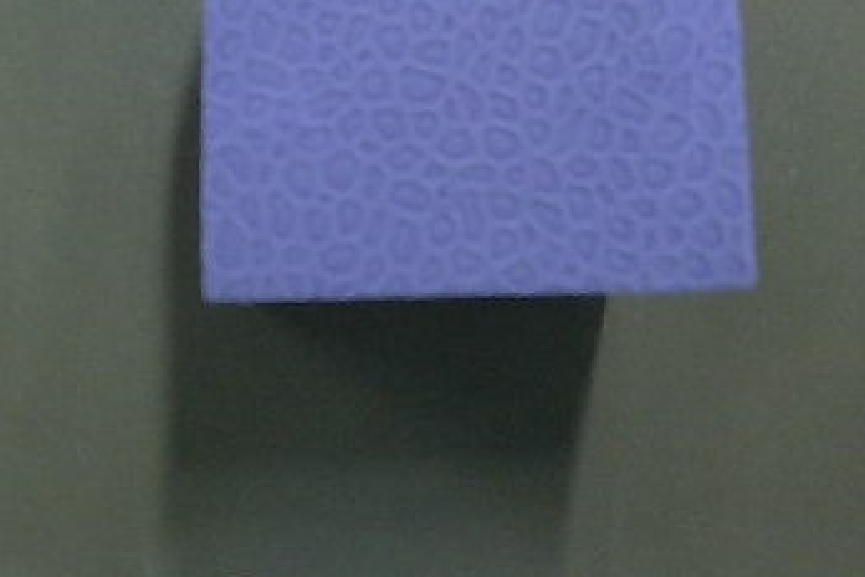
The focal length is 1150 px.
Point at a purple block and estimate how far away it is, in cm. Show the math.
Position in the image: (475, 31)
Endpoints: (204, 35), (741, 32)
Span in the image = sqrt((741 - 204)**2 + (35 - 32)**2) = 537 px
Actual span ~ 6.0 cm
Depth = focal length * actual span / span in the image = 1150 * 6.0 / 537 = 12.8 cm
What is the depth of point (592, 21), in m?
0.13
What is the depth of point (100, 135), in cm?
18.6
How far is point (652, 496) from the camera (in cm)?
18.2
